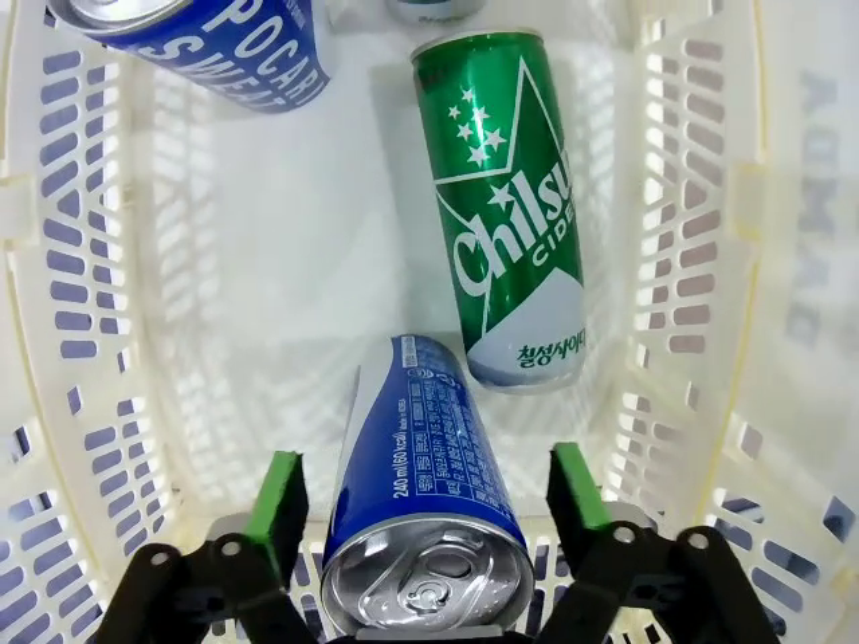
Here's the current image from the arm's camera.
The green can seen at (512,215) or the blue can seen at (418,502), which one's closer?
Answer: The blue can seen at (418,502) and the green can seen at (512,215) differ in depth, and the closer of them is the blue can.
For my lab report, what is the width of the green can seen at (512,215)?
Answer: The breadth of the green can seen at (512,215) is about 4.5 cm.
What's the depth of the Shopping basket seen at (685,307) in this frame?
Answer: The range from the camera to the Shopping basket seen at (685,307) is 16.8 cm.
